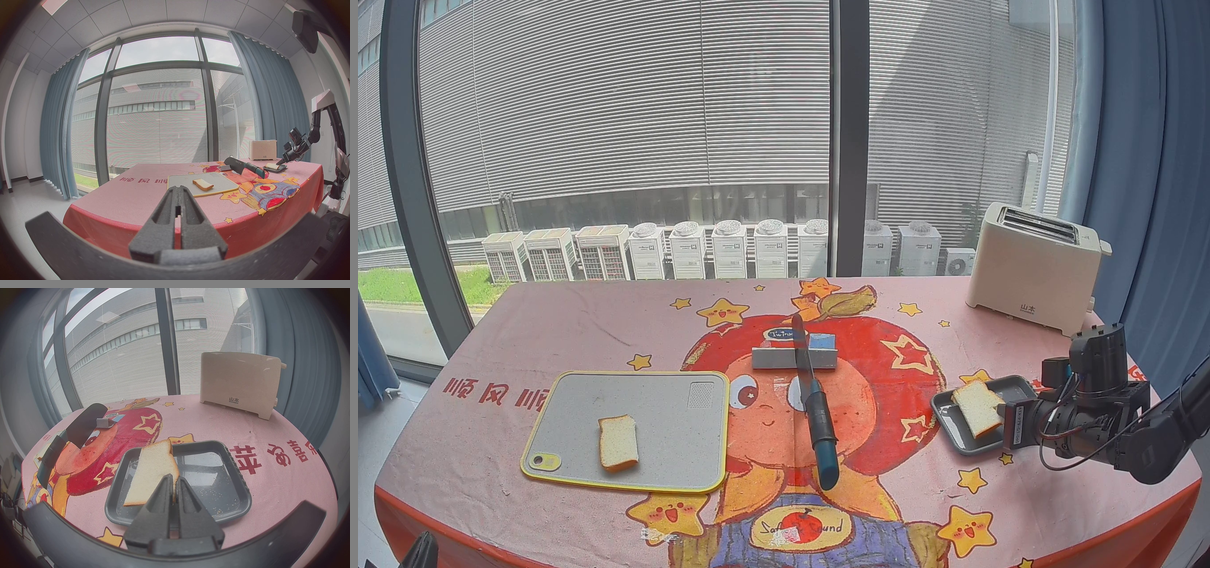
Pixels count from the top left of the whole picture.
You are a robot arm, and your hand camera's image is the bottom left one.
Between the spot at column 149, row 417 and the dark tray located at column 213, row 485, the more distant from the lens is the spot at column 149, row 417.
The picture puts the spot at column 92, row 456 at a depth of fifteen centimetres.
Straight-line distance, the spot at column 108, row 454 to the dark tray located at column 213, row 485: eighteen centimetres.
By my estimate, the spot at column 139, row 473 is ten centimetres from the camera.
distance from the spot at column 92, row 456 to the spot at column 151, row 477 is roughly sixteen centimetres
